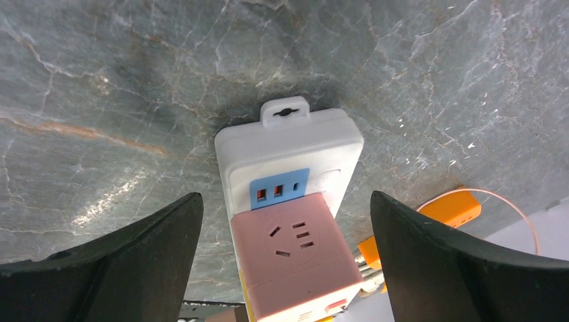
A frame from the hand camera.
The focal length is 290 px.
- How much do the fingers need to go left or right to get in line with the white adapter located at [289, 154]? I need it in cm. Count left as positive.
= -0.2
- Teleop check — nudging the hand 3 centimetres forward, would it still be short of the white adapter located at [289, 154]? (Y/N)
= N
